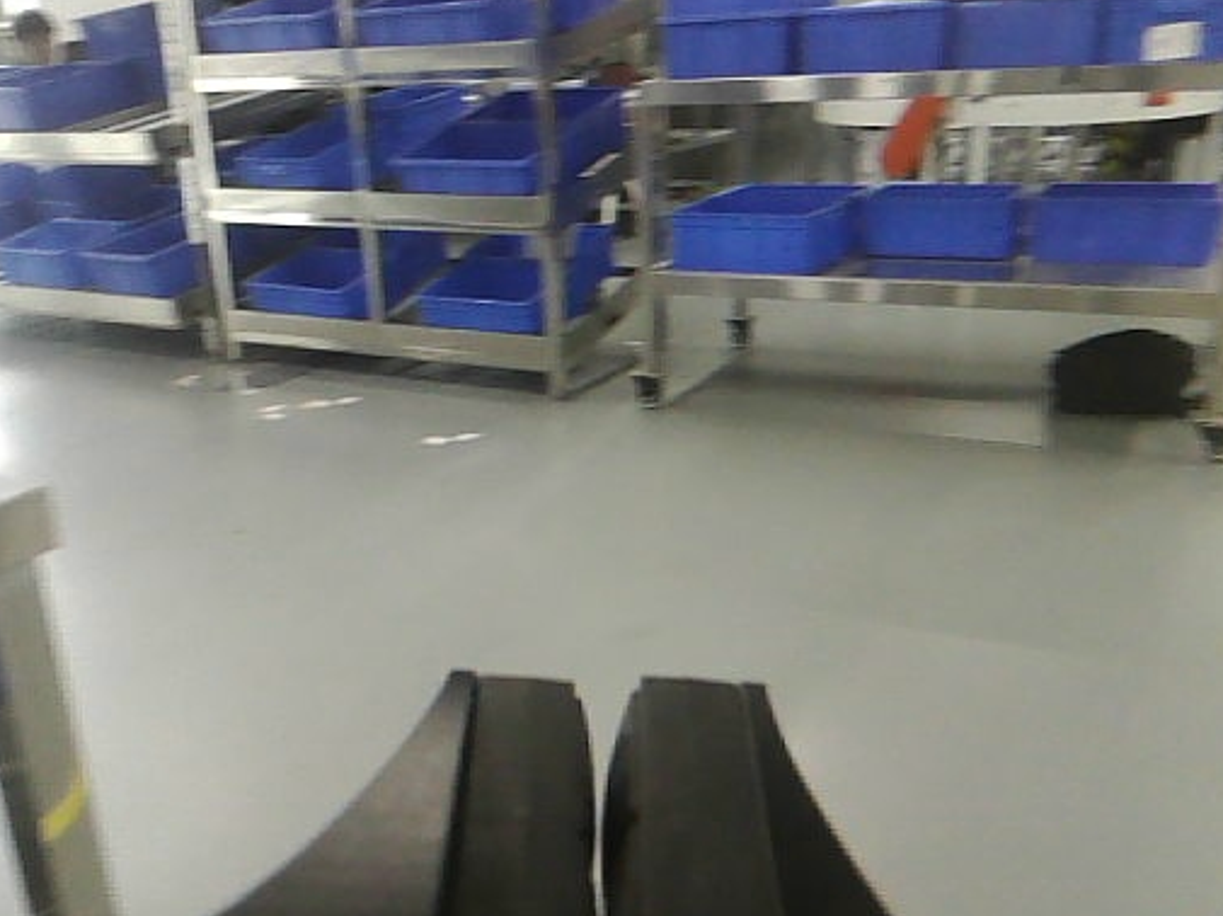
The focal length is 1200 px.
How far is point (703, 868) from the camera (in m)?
0.085
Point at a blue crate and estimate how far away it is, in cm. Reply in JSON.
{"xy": [793, 229], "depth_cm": 305.2}
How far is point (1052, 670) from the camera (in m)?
1.874
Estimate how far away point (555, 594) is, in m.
2.231
